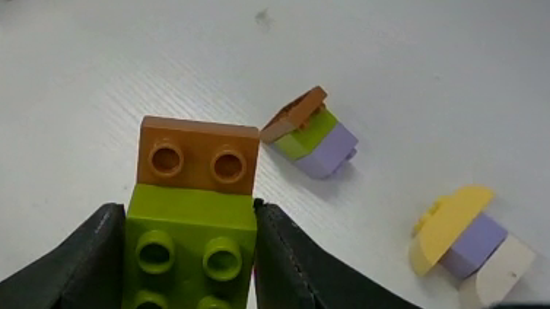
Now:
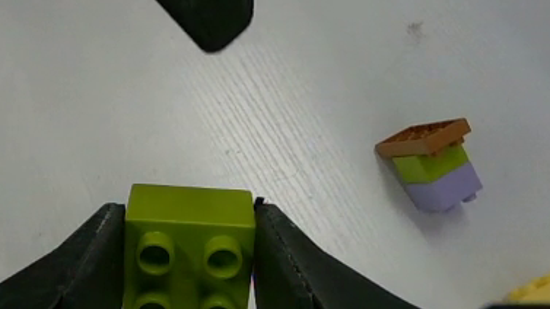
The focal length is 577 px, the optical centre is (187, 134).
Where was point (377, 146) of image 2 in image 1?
[260, 135]
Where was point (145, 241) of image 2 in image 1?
moved
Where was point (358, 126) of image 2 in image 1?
[236, 122]
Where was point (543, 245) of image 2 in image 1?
[431, 173]
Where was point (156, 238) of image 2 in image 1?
moved
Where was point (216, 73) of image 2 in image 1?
[93, 117]
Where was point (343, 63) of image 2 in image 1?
[206, 69]
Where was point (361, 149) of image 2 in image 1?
hidden
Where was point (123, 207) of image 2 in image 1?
on the gripper
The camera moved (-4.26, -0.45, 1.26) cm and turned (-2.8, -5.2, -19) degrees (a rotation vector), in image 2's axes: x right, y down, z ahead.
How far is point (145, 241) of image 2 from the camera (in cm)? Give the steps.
Same point in image 1: it moved, so can't triangulate
Estimated depth ~ 13.1 cm
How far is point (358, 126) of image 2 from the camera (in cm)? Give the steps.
Same point in image 1: (236, 122)
Lens distortion: small
Corrected for the turn = (236, 122) rotated by (2.8, 5.2, 19) degrees = (294, 119)
Parallax in x = 294 - 358 = -64 px
Pixels from centre = 294 - 187 = 107 px
Depth = (focal length * move right - pixels from centre * move ahead) / parallax = (577 * (-4.26) - 107 * 1.26) / (-64) = (-2458.02 - 134.82) / (-64) = -2592.84 / (-64) = 40.5 cm
